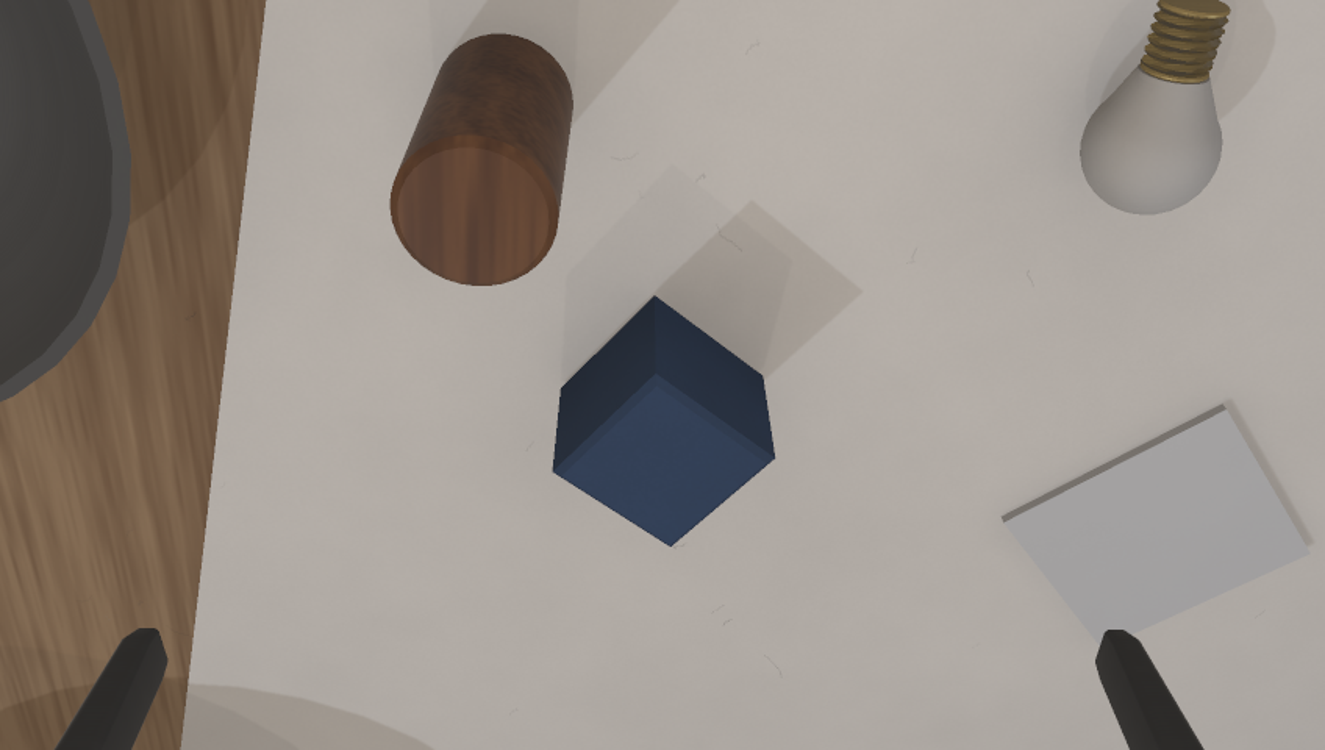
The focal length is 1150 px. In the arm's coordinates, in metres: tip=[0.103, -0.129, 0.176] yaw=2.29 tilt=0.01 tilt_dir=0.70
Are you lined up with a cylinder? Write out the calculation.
Cylinder: at (486, 163)
Where the gripper would land: (639, 54)
Gap right in the picture ≈ -0.022 m
Gap up in the picture ≈ 0.001 m
Picture right, in the arm's axes = (cos(yaw), sin(yaw)) = (cos(2.29), sin(2.29)) = (-0.659, 0.752)
Picture up, in the arm's axes = (-sin(yaw), cos(yaw)) = (-0.752, -0.659)
Move = gap right · picture right + gap up · picture up = -0.022 · (-0.659, 0.752) + 0.001 · (-0.752, -0.659) = (0.014, -0.017) m
New position = tip + move = (0.103, -0.129) + (0.014, -0.017) = (0.117, -0.146) m
Distance to move = √(0.014² + (-0.017)²) = 0.022 m
Lined up (within 0.02 m)? 0.022 ≥ 0.02, so no
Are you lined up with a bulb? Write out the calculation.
Bulb: at (1160, 116)
Where the gripper would land: (639, 54)
Gap right in the picture ≈ 0.089 m
Gap up in the picture ≈ -0.003 m
Picture right, in the arm's axes = (cos(yaw), sin(yaw)) = (cos(2.29), sin(2.29)) = (-0.659, 0.752)
Picture up, in the arm's axes = (-sin(yaw), cos(yaw)) = (-0.752, -0.659)
Move = gap right · picture right + gap up · picture up = 0.089 · (-0.659, 0.752) + (-0.003) · (-0.752, -0.659) = (-0.056, 0.069) m
New position = tip + move = (0.103, -0.129) + (-0.056, 0.069) = (0.047, -0.060) m
Distance to move = √((-0.056)² + 0.069²) = 0.089 m
Lined up (within 0.02 m)? 0.089 ≥ 0.02, so no
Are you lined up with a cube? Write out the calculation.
Cube: at (663, 424)
Where the gripper would land: (639, 54)
Gap right in the picture ≈ 0.005 m
Gap up in the picture ≈ -0.060 m
Picture right, in the arm's axes = (cos(yaw), sin(yaw)) = (cos(2.29), sin(2.29)) = (-0.659, 0.752)
Picture up, in the arm's axes = (-sin(yaw), cos(yaw)) = (-0.752, -0.659)
Move = gap right · picture right + gap up · picture up = 0.005 · (-0.659, 0.752) + (-0.060) · (-0.752, -0.659) = (0.042, 0.043) m
New position = tip + move = (0.103, -0.129) + (0.042, 0.043) = (0.145, -0.086) m
Distance to move = √(0.042² + 0.043²) = 0.060 m
Lined up (within 0.02 m)? 0.060 ≥ 0.02, so no
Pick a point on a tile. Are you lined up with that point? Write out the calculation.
Tile: at (1160, 528)
Where the gripper would land: (639, 54)
Gap right in the picture ≈ 0.125 m
Gap up in the picture ≈ -0.114 m
Picture right, in the arm's axes = (cos(yaw), sin(yaw)) = (cos(2.29), sin(2.29)) = (-0.659, 0.752)
Picture up, in the arm's axes = (-sin(yaw), cos(yaw)) = (-0.752, -0.659)
Move = gap right · picture right + gap up · picture up = 0.125 · (-0.659, 0.752) + (-0.114) · (-0.752, -0.659) = (0.003, 0.169) m
New position = tip + move = (0.103, -0.129) + (0.003, 0.169) = (0.106, 0.040) m
Distance to move = √(0.003² + 0.169²) = 0.169 m
Lined up (within 0.02 m)? 0.169 ≥ 0.02, so no
